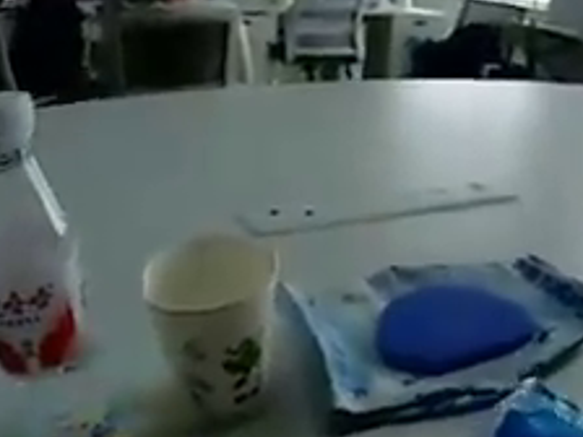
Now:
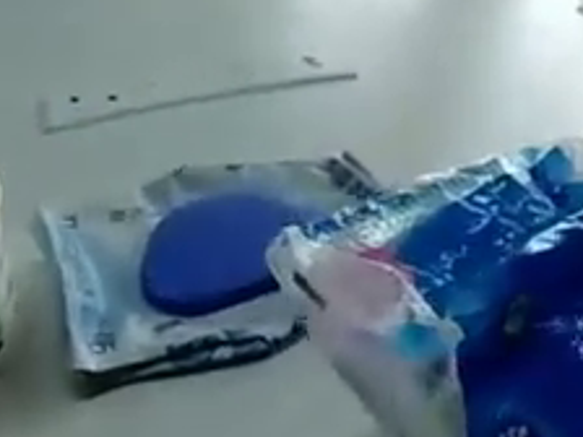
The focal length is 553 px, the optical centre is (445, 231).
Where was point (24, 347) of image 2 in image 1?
[272, 395]
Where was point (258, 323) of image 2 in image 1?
[490, 380]
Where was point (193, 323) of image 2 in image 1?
[430, 380]
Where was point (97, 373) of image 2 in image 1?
[355, 414]
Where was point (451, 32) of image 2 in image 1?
out of view
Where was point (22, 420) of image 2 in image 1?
out of view
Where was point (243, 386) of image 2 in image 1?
[481, 427]
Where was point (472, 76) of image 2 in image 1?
out of view
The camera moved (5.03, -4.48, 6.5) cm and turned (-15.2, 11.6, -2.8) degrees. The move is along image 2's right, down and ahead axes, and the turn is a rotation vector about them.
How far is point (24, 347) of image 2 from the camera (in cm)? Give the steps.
In image 1: (272, 395)
Lens distortion: too large to triangulate
Estimated depth ≈ 20.6 cm
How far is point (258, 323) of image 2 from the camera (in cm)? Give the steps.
In image 1: (490, 380)
Lens distortion: too large to triangulate
Estimated depth ≈ 25.8 cm
